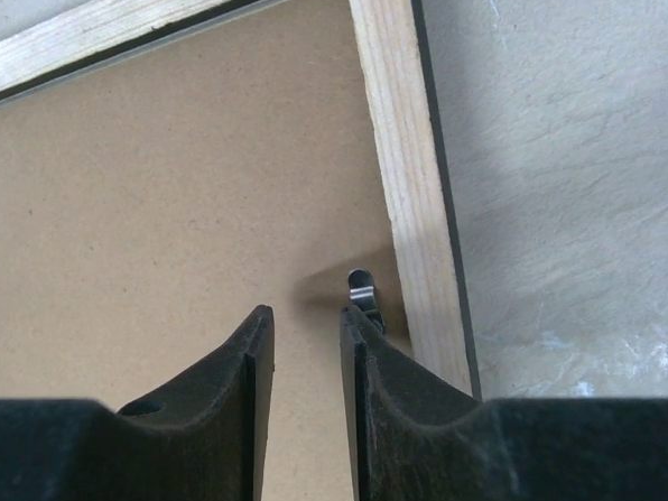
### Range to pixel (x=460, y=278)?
138 mm

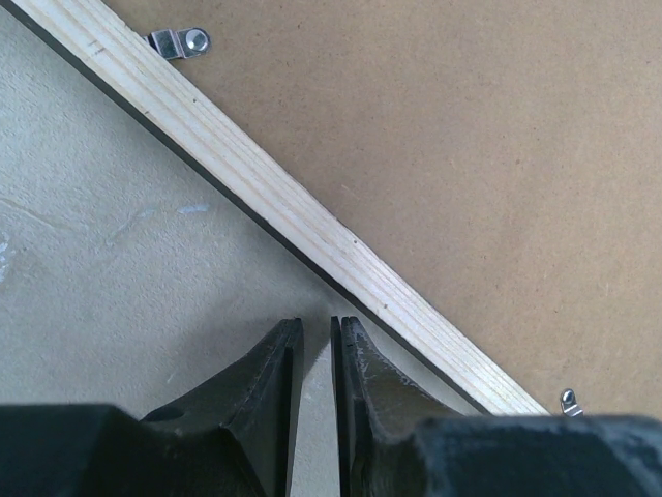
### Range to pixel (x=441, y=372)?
158 mm

